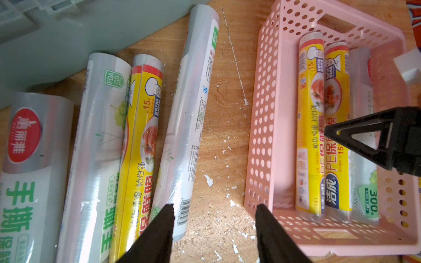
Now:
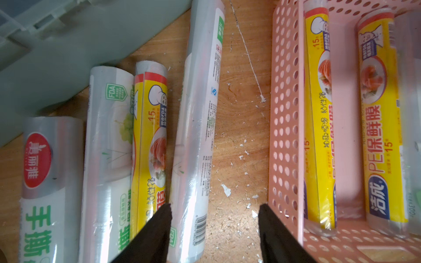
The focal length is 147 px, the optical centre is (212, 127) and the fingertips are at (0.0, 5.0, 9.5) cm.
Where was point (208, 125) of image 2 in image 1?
[198, 118]
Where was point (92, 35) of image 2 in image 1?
[98, 23]
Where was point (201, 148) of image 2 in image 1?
[190, 138]
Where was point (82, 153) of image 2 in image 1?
[71, 134]
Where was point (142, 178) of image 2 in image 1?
[132, 162]
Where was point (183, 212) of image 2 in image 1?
[170, 194]
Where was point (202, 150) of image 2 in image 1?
[192, 139]
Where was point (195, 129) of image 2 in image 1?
[187, 120]
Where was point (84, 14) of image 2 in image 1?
[95, 4]
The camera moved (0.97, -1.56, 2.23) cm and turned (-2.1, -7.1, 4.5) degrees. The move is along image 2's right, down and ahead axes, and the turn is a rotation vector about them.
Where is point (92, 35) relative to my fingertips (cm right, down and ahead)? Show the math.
In image 1: (98, 23)
Lens distortion: small
Without the rotation = (98, 23) rotated by (2.1, 7.1, -4.5) degrees = (115, 32)
Disparity in x = 115 − 92 = 23 px
Pixels from centre = 115 − 212 = -97 px
Depth = (focal length × move right − pixels from centre × move ahead) / disparity = (147 × 0.97 − (-97) × 2.23) / 23 = (142.59 − (-216.31)) / 23 = 358.9 / 23 = 15.6 cm
Right of the camera ≈ -12.8 cm
Down from the camera ≈ -9.2 cm
From the fingertips = (right, down, depth) − fingertips = (-12.8, -9.2, 15.6) − (0.0, 5.0, 9.5) = (-12.8, -14.2, 6.1) cm
Is that point where the fingertips would close? no
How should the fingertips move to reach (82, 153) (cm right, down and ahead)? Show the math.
In image 1: (71, 134)
Lens distortion: small
Without the rotation = (71, 134) rotated by (2.1, 7.1, -4.5) degrees = (103, 137)
Disparity in x = 103 − 82 = 21 px
Pixels from centre = 103 − 212 = -109 px
Depth = (focal length × move right − pixels from centre × move ahead) / disparity = (147 × 0.97 − (-109) × 2.23) / 21 = (142.59 − (-243.07)) / 21 = 385.66 / 21 = 18.4 cm
Right of the camera ≈ -16.2 cm
Down from the camera ≈ 3.0 cm
From the fingertips = (right, down, depth) − fingertips = (-16.2, 3.0, 18.4) − (0.0, 5.0, 9.5) = (-16.2, -2.0, 8.9) cm
Is that point where the fingertips would close? no
